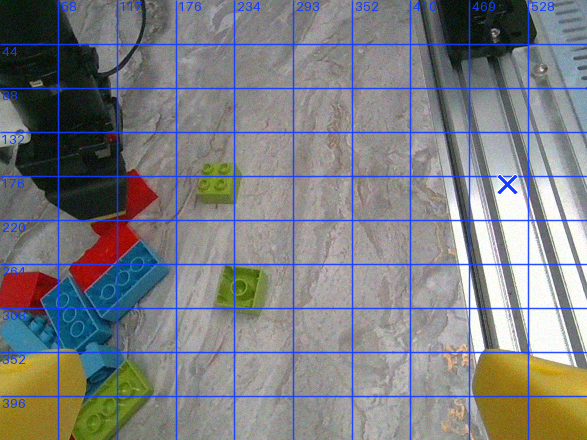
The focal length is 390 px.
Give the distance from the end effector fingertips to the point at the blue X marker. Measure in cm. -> My estimate: 28 centimeters.
